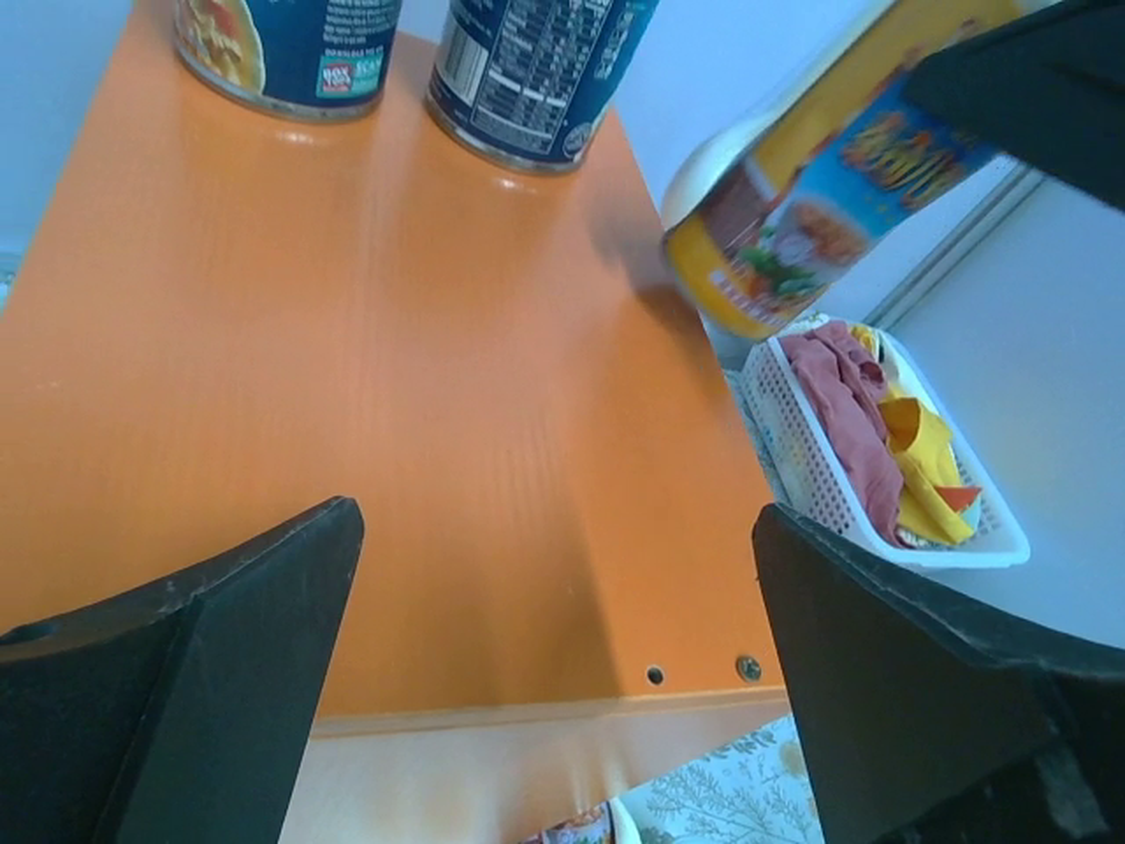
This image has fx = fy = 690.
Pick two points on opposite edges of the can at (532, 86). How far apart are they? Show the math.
Physical span ≈ 8.4 cm
Opposite edges: (429, 86), (617, 86)
Span in pixels = 617 − 429 = 188 px
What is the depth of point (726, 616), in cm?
20.9
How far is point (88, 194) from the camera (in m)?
0.206
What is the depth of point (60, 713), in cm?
6.6
